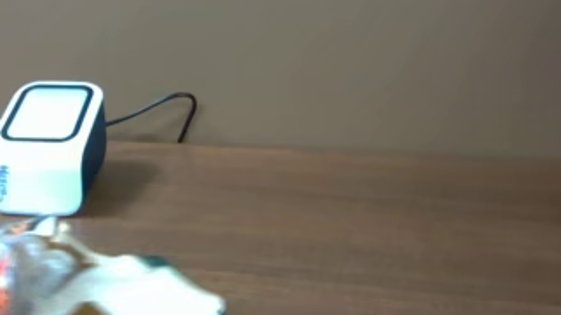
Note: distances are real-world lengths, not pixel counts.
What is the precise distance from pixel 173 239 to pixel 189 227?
0.022 m

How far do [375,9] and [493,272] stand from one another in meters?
0.272

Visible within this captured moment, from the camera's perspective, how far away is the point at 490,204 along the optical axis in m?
0.534

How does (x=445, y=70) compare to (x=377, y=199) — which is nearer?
(x=377, y=199)

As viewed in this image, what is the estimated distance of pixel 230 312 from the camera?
383 millimetres

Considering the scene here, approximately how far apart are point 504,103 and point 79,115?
16.68 inches

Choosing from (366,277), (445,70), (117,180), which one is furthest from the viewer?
(445,70)

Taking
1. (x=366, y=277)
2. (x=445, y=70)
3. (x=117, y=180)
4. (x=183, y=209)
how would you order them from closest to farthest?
(x=366, y=277) < (x=183, y=209) < (x=117, y=180) < (x=445, y=70)

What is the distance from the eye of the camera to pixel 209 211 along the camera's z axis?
1.651ft

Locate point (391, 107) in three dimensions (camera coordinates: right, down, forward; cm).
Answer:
(11.5, -5.3, 60.9)

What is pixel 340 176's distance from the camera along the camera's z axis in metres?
0.574

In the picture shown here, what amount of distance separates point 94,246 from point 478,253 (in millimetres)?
305

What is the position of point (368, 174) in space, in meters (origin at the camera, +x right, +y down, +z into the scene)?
(0.087, 0.018, 0.581)

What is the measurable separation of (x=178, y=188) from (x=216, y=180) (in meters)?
0.040

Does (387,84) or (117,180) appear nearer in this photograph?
(117,180)

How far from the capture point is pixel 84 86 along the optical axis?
530mm

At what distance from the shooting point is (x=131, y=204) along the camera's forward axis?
50.7cm

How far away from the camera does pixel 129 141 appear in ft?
2.072

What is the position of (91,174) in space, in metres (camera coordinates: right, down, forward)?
(-0.174, 0.016, 0.506)

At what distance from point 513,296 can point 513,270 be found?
0.109 ft

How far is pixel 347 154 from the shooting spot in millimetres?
623

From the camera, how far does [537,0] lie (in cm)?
55.7

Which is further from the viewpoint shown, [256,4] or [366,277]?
[256,4]
